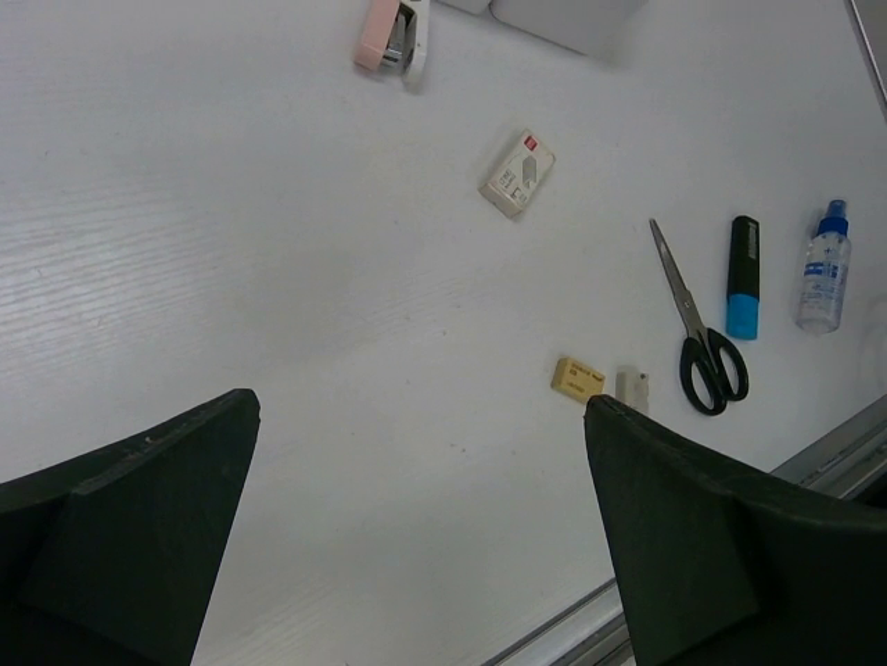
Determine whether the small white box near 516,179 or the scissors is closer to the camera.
small white box
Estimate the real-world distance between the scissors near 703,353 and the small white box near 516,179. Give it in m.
0.198
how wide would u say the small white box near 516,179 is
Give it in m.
0.027
